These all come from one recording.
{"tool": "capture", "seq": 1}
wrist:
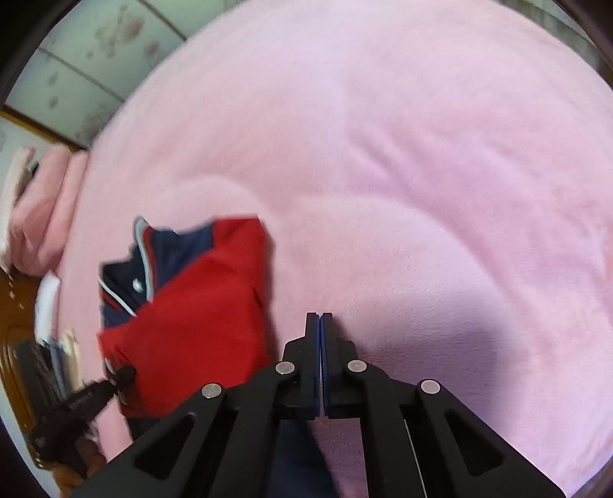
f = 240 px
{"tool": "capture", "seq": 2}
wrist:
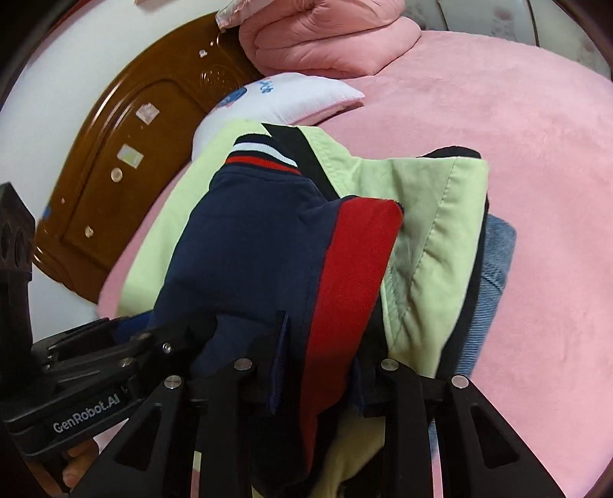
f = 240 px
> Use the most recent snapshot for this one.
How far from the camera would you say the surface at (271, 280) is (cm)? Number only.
12.6
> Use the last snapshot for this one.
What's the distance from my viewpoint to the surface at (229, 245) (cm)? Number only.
13.5
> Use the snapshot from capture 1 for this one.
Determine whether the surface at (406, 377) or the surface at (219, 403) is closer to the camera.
surface at (219, 403)
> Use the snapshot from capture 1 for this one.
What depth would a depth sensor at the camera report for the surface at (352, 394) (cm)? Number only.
7.1
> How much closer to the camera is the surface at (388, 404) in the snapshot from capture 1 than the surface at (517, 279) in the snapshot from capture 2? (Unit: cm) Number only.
13.3
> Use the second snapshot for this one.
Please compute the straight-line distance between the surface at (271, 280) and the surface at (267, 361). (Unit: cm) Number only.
5.6
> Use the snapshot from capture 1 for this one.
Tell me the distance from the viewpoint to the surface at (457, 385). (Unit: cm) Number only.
11.2
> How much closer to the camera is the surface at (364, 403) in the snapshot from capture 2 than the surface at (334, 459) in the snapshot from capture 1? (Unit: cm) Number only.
6.0
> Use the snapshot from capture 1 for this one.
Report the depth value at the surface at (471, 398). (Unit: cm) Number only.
10.5
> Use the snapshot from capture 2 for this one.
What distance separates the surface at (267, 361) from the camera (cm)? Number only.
7.7
